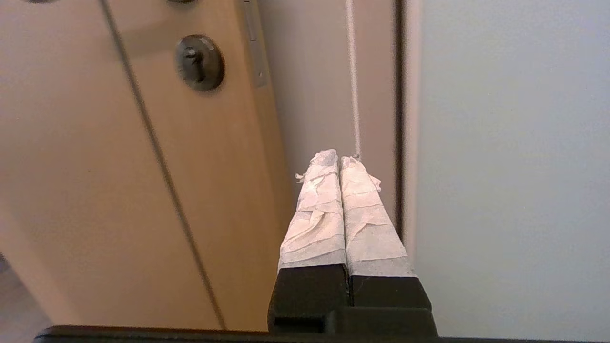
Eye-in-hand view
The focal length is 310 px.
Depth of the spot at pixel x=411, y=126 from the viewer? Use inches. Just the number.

17.5

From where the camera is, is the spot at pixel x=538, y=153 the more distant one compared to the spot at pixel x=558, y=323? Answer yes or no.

No.

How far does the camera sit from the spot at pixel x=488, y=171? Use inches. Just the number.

17.1

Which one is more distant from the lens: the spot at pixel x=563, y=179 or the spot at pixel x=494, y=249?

spot at pixel x=494, y=249

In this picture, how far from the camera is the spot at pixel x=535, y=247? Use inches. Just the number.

17.7

